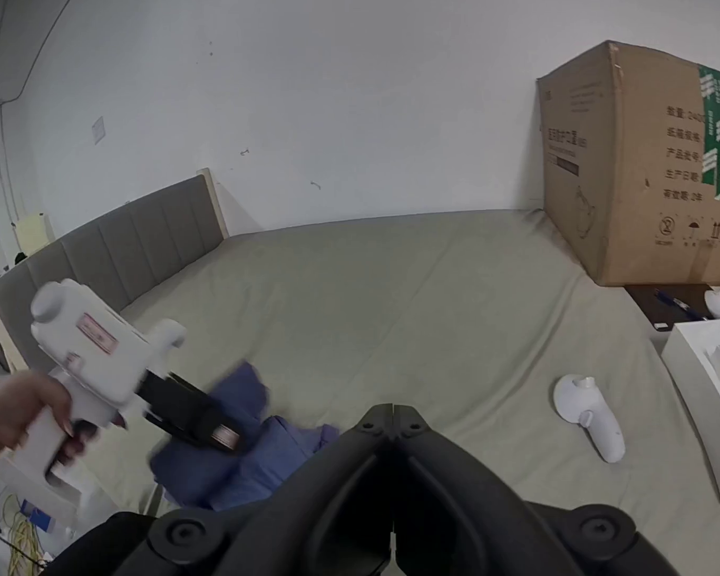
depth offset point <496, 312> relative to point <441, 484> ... 43.8 cm
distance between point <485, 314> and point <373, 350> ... 21.0 cm
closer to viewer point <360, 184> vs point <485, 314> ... Point <485, 314>
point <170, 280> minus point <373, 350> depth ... 57.2 cm
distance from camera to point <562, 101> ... 58.2 cm
